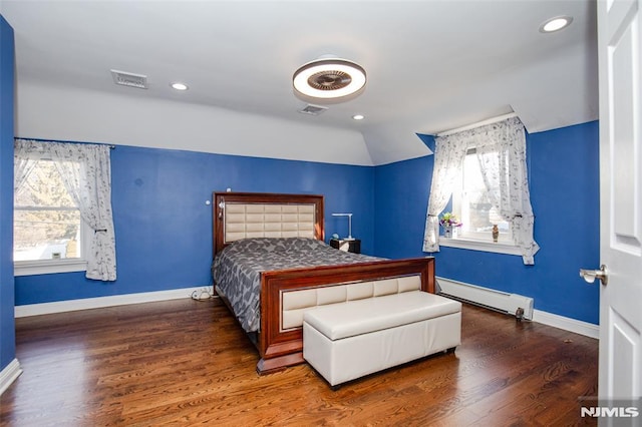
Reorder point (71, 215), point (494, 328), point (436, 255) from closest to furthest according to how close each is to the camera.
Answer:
point (494, 328) < point (71, 215) < point (436, 255)

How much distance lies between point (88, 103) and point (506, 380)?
4774 millimetres

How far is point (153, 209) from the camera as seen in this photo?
4223mm

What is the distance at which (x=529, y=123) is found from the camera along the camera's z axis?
11.2 feet

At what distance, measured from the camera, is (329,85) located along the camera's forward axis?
2561 millimetres

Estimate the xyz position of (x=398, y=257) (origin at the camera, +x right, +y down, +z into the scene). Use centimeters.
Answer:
(134, 75, 540)

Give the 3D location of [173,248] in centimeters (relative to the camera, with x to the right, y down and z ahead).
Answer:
(-205, 48, 434)

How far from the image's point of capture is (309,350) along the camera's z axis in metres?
2.39

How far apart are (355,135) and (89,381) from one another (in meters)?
4.41

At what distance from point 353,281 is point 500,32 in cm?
219

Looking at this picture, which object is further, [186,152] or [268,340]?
[186,152]

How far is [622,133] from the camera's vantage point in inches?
36.4

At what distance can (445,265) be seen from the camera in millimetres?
4578

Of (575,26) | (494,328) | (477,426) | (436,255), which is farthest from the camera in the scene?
(436,255)

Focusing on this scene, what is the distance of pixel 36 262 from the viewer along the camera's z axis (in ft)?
11.9

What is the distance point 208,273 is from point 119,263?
1.10 metres

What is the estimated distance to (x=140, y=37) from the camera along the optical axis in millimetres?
2289

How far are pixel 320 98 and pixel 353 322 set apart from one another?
1.90 meters

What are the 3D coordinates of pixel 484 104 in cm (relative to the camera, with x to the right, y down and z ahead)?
(180, -120, 346)

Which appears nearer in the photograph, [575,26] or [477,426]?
[477,426]

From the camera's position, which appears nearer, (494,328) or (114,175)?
(494,328)

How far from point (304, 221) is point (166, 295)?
2272 mm

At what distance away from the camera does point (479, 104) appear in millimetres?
3477
